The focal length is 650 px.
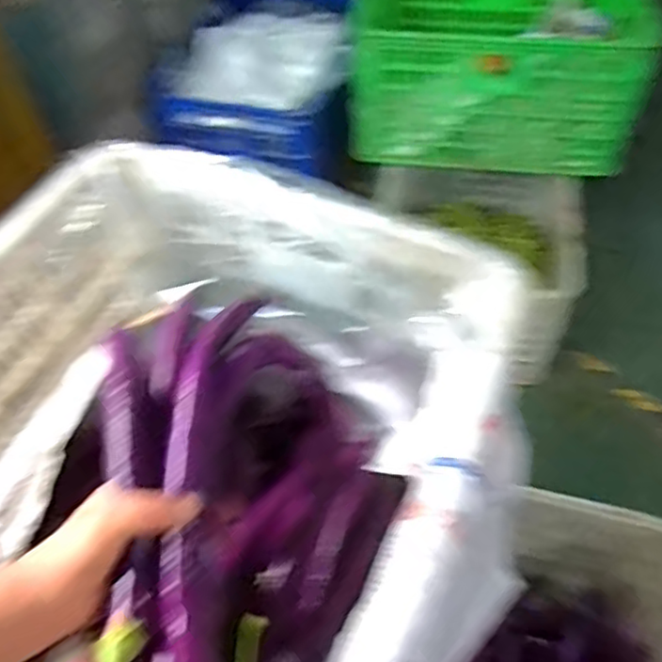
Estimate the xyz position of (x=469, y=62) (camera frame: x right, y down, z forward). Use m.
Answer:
(0.298, -0.577, 1.373)

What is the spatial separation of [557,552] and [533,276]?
23.73 inches

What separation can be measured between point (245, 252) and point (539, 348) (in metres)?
0.85

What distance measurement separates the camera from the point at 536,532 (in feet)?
3.42

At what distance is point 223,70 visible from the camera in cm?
162.5

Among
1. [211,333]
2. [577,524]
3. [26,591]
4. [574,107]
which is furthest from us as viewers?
[574,107]

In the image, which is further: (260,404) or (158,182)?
(260,404)

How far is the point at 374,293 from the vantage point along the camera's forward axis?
629mm

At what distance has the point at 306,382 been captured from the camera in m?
0.69

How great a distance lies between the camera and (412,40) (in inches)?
53.95

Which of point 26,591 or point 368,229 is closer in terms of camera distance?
point 26,591

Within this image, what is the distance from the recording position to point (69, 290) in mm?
637

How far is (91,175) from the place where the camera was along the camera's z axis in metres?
0.58

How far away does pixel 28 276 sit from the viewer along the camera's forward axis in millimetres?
577

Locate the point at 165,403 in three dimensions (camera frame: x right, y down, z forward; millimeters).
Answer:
(-111, 49, 442)

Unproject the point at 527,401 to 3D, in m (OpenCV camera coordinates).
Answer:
(0.477, 0.170, 1.565)

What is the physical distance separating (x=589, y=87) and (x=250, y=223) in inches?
40.91

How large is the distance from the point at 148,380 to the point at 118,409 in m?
0.03

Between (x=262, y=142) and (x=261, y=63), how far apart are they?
1.134ft

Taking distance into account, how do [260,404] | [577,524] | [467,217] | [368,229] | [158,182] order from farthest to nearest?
[467,217]
[577,524]
[260,404]
[158,182]
[368,229]

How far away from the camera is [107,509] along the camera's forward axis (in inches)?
16.16

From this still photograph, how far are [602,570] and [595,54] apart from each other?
1.00 metres

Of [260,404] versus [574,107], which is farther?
[574,107]
